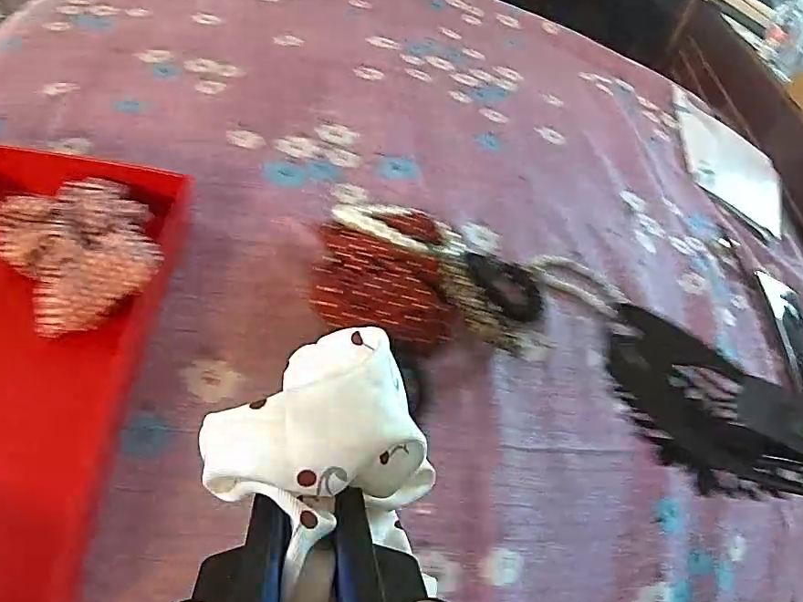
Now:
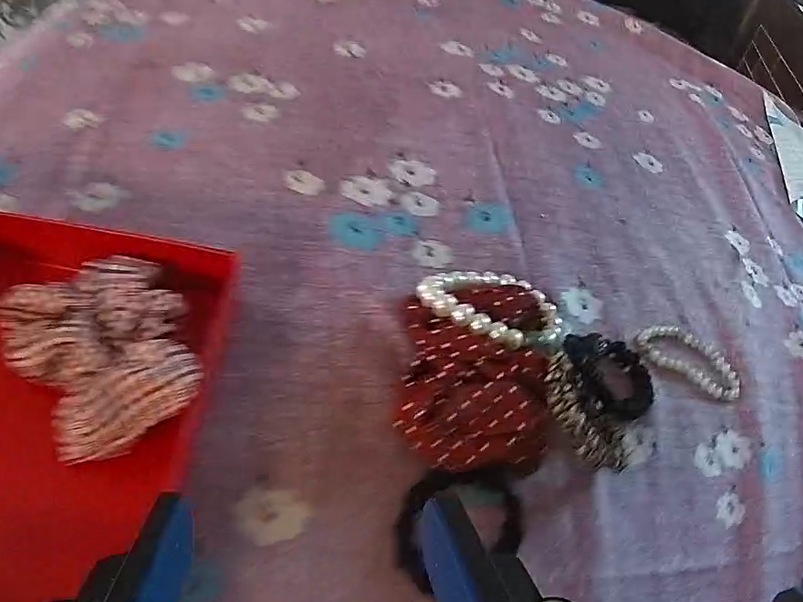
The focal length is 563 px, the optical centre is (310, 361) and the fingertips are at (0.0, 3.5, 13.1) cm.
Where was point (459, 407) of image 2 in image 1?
[369, 290]
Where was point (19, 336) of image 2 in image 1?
[9, 234]
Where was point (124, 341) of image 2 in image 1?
[99, 235]
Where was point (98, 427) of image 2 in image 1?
[73, 296]
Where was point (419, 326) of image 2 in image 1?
[336, 236]
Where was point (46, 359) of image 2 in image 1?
[33, 250]
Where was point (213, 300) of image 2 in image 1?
[168, 216]
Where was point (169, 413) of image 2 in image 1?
[134, 286]
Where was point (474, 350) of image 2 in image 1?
[383, 252]
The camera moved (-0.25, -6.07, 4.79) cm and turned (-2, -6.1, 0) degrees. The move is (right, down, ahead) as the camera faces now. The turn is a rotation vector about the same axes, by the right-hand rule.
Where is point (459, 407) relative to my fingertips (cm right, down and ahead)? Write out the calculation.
Same point in image 1: (369, 290)
Lens distortion: small
Corrected for the turn = (369, 290) rotated by (2, 6.1, 0) degrees = (431, 269)
Parallax in y = 269 - 407 = -138 px
Pixels from centre = 269 - 361 = -92 px
Depth = (focal length * move down - pixels from centre * move ahead) / parallax = (563 * (-6.07) - (-92) * 4.79) / (-138) = (-3417.41 - (-440.68)) / (-138) = -2976.73 / (-138) = 21.6 cm
Right of the camera ~ 5.9 cm
Down from the camera ~ 1.8 cm
Offset = (right, down, depth) - fingertips = (5.9, 1.8, 21.6) - (0.0, 3.5, 13.1) = (5.9, -1.7, 8.5) cm
Between the fingers? no
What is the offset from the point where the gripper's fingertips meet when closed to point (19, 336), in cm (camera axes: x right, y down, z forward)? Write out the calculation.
Same point in image 1: (9, 234)
Lens distortion: too large to triangulate
Depth by eye ~ 20.7 cm
Right of the camera ~ -11.8 cm
Down from the camera ~ -1.0 cm
Offset = (right, down, depth) - fingertips = (-11.8, -1.0, 20.7) - (0.0, 3.5, 13.1) = (-11.8, -4.5, 7.6) cm
Between the fingers? no
